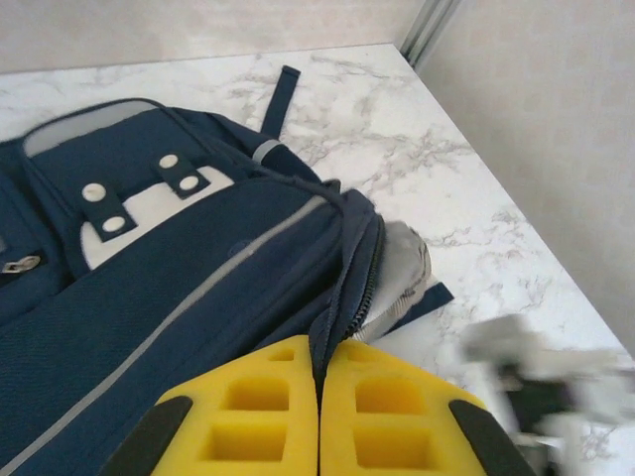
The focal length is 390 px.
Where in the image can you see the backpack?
(178, 268)

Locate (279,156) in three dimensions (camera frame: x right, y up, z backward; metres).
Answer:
(-0.033, 0.072, -0.351)

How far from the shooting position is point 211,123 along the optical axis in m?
0.37

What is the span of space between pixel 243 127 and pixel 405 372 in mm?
337

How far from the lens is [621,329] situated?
512 millimetres

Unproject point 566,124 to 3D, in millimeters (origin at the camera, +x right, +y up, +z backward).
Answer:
(332, 148, -510)

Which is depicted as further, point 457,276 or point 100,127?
point 457,276

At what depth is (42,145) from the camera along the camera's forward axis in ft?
1.01

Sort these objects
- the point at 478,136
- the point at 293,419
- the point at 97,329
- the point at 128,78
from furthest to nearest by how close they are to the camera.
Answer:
the point at 478,136, the point at 128,78, the point at 97,329, the point at 293,419

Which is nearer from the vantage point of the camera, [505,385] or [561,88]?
[505,385]

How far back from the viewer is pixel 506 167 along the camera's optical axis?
1.968 feet

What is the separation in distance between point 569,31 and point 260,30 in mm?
387

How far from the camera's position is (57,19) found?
38.0 centimetres

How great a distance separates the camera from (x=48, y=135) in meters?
0.32

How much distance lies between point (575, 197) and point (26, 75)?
2.239 ft

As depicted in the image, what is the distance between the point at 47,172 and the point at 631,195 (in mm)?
618

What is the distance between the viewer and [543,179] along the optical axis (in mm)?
557

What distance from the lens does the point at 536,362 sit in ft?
0.47
